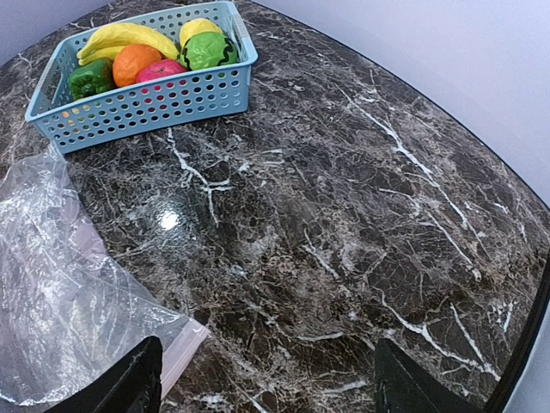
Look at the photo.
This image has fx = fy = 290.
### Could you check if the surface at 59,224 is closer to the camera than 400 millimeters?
Yes

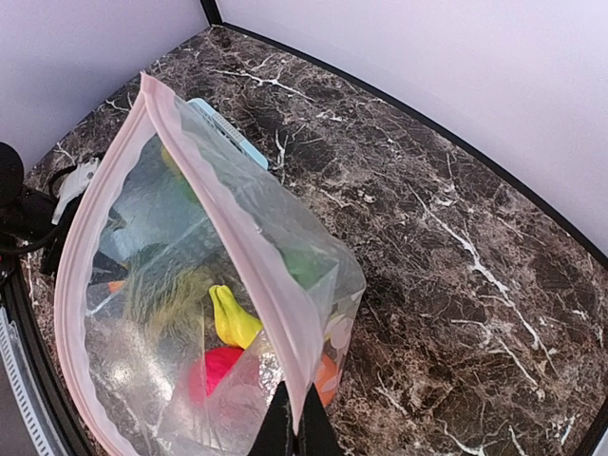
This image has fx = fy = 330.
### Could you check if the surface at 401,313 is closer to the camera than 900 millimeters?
Yes

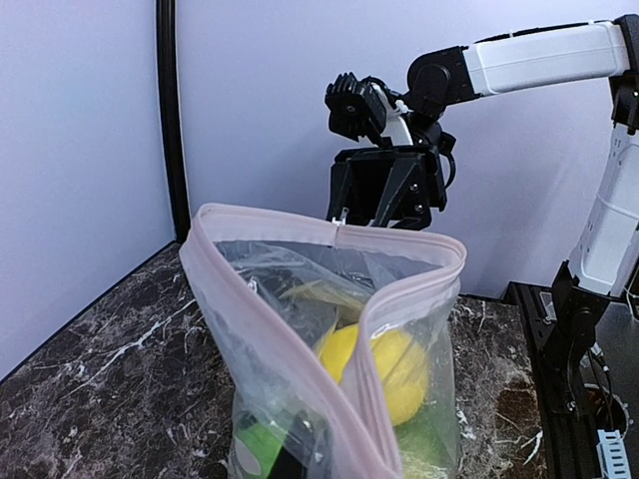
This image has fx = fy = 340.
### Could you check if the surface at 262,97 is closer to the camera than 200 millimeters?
No

